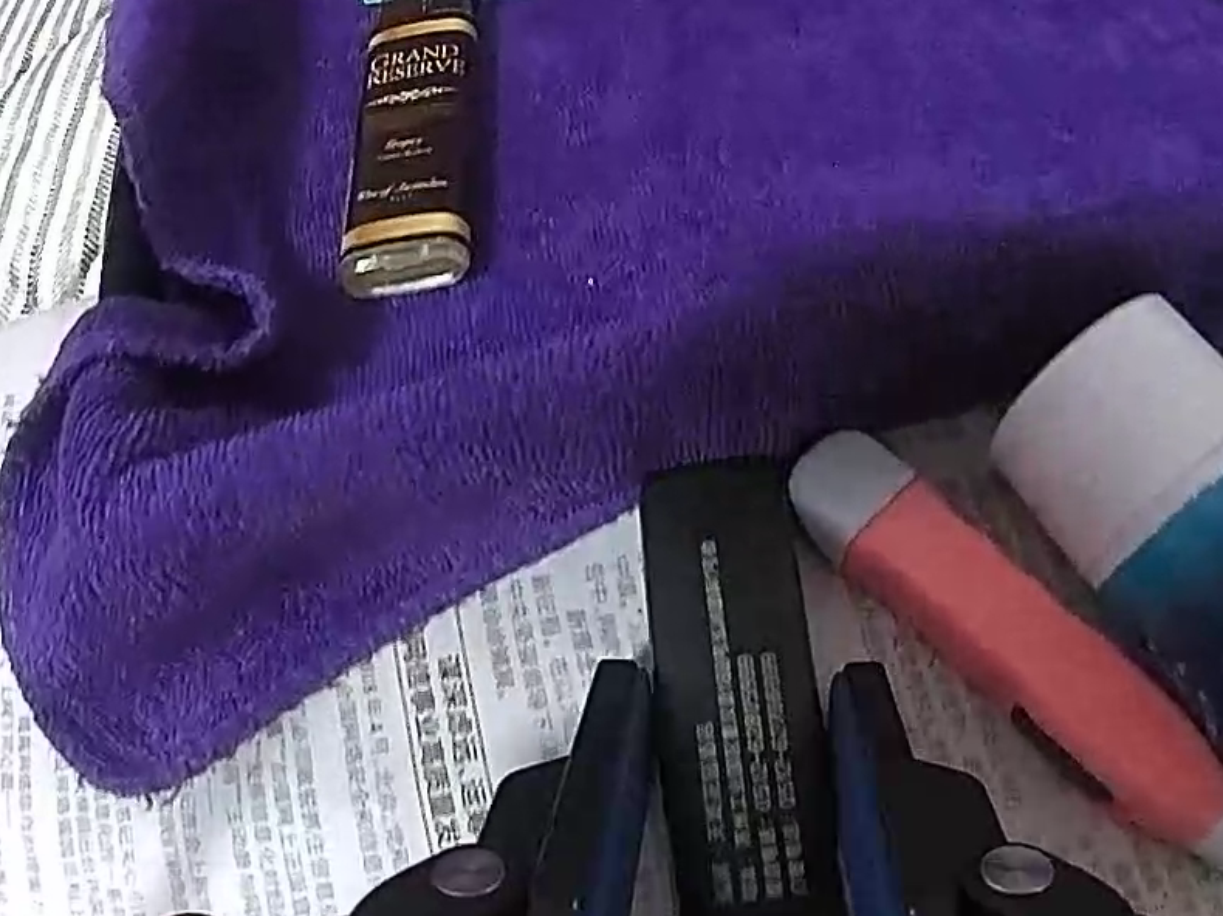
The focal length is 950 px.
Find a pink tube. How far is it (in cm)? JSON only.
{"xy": [894, 537], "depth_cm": 12.8}
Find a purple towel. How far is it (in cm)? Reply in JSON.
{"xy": [859, 98], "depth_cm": 17.7}
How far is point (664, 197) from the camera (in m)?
0.164
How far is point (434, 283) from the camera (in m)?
0.153
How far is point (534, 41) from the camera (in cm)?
18.4
